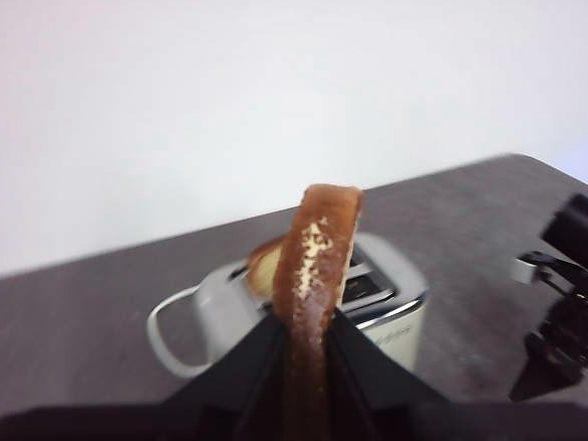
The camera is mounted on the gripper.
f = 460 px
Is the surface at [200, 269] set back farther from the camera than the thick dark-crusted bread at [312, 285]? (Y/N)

Y

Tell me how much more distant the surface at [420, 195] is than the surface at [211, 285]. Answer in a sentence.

The surface at [420, 195] sits 0.524 metres further back.

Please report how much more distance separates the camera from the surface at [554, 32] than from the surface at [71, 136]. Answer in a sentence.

The gap is 0.336 metres.

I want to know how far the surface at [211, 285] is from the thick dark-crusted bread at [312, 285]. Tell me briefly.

approx 0.423 metres

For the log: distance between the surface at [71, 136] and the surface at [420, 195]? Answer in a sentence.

I'd say 0.714 metres.

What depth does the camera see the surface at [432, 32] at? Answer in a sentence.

The depth is 0.947 metres.

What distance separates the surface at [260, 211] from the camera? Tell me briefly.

Roughly 0.991 metres from the viewpoint.

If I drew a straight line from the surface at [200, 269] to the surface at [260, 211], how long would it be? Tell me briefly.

0.218 metres or so.

